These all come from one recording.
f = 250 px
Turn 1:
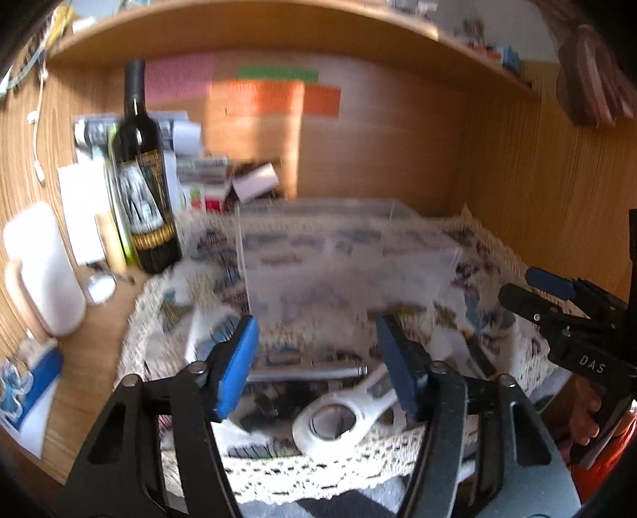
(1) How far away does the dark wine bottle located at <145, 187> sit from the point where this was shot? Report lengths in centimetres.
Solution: Roughly 23.0 cm
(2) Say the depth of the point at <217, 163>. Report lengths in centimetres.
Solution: Roughly 32.0 cm
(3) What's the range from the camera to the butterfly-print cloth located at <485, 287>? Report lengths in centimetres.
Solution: Roughly 33.8 cm
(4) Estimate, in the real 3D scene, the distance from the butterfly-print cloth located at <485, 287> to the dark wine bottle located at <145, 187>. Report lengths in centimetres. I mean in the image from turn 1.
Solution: Roughly 51.4 cm
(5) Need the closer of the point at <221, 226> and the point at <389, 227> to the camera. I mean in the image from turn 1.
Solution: The point at <221, 226>
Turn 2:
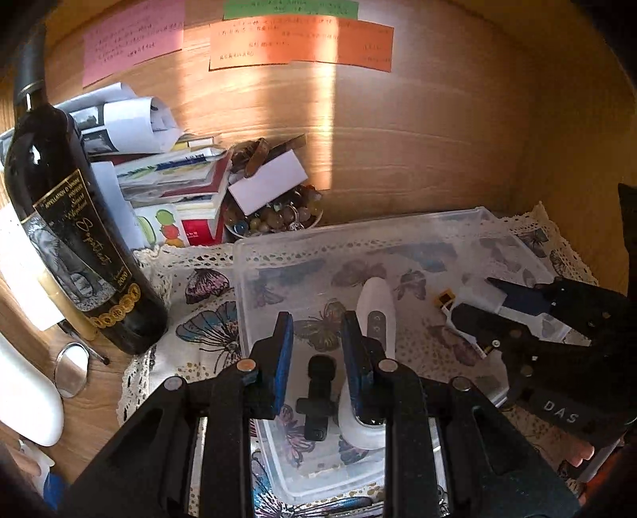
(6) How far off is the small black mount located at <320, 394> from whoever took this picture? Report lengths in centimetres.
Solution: Roughly 14.4 cm
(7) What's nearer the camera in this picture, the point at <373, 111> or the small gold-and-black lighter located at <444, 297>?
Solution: The small gold-and-black lighter located at <444, 297>
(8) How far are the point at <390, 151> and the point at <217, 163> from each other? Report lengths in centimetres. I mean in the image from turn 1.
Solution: Roughly 35.1 cm
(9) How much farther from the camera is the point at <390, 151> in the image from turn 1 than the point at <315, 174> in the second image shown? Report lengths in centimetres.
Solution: 16.8 cm
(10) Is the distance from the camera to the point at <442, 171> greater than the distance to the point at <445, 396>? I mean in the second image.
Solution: Yep
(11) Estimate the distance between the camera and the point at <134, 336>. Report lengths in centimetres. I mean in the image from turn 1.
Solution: Roughly 19.5 cm
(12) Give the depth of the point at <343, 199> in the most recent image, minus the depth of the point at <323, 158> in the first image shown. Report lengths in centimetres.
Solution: -12.0 cm
